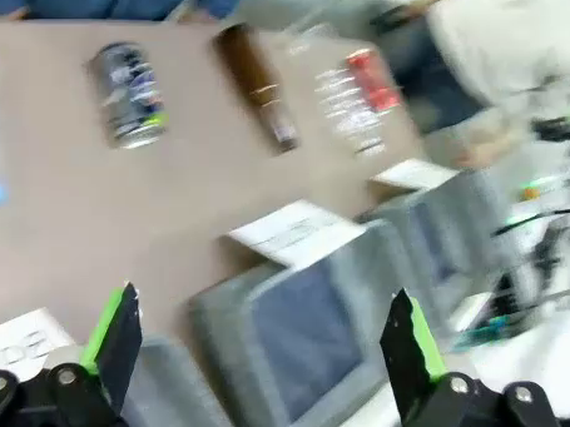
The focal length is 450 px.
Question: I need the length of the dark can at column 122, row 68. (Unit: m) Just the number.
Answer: 0.118

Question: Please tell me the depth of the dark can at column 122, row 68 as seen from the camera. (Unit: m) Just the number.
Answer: 0.474

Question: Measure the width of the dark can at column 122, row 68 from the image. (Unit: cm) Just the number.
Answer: 6.3

